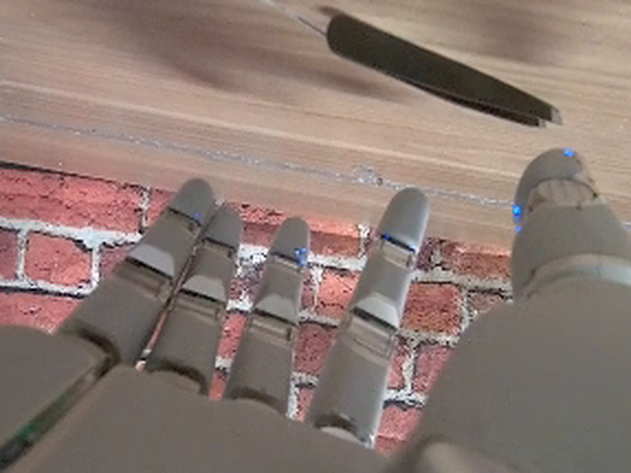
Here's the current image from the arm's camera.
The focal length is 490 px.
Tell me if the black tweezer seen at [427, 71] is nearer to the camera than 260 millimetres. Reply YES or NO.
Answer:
YES.
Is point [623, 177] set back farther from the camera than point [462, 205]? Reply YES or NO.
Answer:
NO.
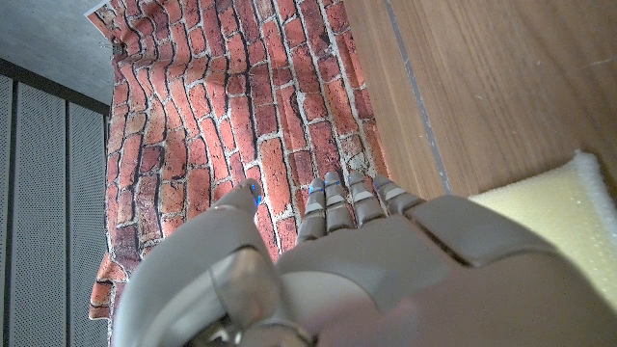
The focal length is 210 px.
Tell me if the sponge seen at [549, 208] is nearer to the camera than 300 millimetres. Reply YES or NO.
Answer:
YES.
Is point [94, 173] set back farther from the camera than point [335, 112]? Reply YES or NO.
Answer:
YES.
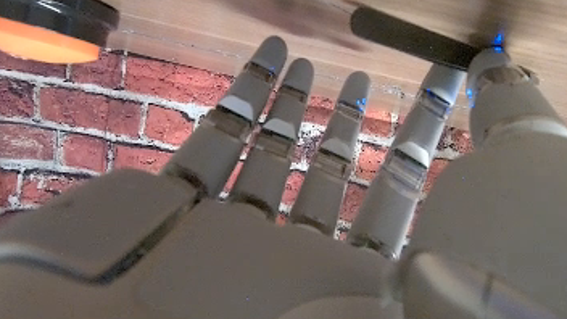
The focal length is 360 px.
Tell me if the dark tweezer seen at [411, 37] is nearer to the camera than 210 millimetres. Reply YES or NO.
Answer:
YES.
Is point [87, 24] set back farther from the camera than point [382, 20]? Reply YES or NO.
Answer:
YES.
